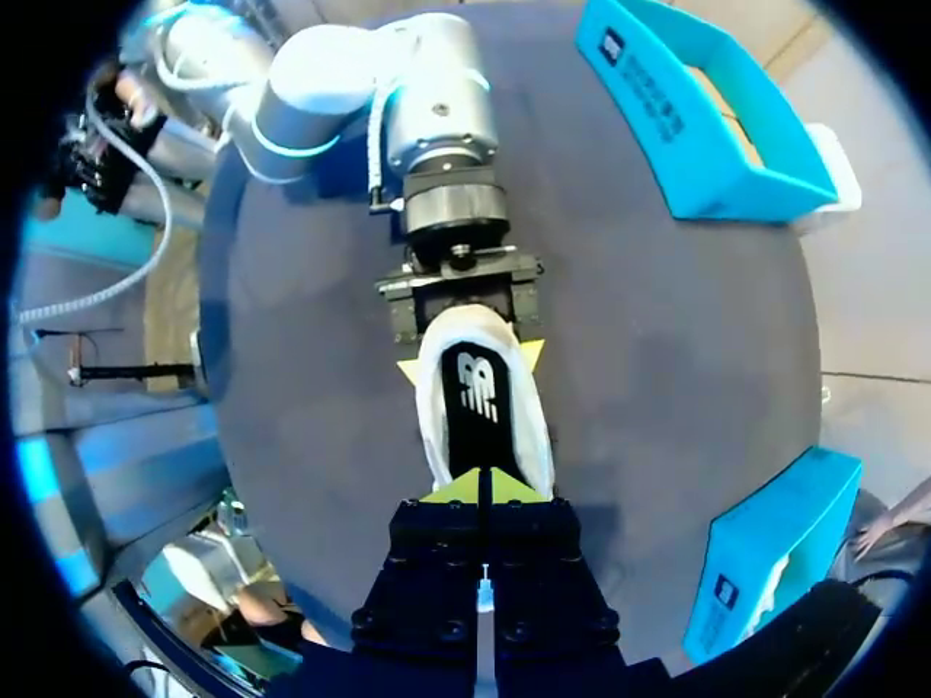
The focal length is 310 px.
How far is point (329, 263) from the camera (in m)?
0.29
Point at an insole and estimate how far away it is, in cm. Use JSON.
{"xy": [476, 381], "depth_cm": 25.3}
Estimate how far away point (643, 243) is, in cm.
29.2
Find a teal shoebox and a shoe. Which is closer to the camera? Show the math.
Teal shoebox: pixel (716, 167), depth ~ 19.0 cm
Shoe: pixel (480, 410), depth ~ 25.3 cm
Comparison: 19.0 < 25.3
Answer: teal shoebox
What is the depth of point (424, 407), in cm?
20.8
